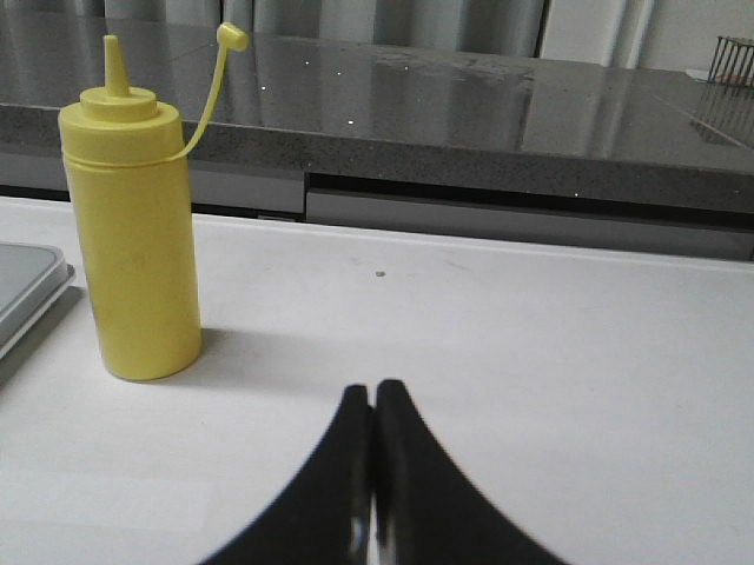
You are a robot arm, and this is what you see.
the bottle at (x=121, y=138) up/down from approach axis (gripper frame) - Up: 0.029 metres.
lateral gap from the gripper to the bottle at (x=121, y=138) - Left: 0.131 metres.
